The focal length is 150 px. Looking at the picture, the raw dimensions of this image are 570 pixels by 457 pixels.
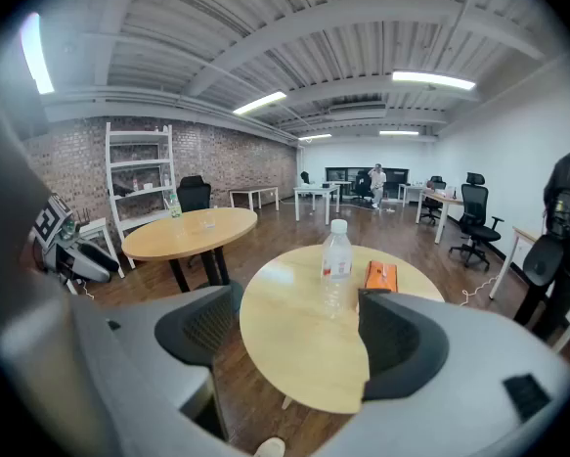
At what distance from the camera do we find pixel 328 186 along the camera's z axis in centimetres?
289.2

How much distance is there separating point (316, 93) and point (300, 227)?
2.794 m

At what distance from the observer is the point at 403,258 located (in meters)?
1.568

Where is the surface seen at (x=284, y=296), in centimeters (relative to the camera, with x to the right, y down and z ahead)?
(-0.4, 19.1, 40.0)

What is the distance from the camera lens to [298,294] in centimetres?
40.3

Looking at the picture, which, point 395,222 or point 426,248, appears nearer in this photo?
point 426,248

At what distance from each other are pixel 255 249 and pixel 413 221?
3.492 m

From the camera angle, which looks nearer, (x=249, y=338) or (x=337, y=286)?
(x=249, y=338)

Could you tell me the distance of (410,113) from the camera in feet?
7.968

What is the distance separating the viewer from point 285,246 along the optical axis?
2223 mm

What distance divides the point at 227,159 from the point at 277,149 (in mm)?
2414

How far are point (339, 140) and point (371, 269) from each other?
6018 mm

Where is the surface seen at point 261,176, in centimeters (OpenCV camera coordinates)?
(-79.0, -170.2, 465.4)

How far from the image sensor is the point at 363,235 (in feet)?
7.731

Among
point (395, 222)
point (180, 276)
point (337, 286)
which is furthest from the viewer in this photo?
point (395, 222)

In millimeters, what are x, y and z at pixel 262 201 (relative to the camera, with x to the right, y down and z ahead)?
(-769, -923, 4910)

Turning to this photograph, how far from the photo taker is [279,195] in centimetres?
568.4

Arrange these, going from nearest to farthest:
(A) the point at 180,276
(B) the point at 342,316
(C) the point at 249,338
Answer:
(C) the point at 249,338, (B) the point at 342,316, (A) the point at 180,276

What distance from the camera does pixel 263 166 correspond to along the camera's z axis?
15.278 feet

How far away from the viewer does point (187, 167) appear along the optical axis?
8.668ft

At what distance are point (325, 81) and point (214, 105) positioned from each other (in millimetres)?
2303

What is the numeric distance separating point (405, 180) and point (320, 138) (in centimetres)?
373.2

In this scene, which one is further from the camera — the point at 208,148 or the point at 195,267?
the point at 208,148
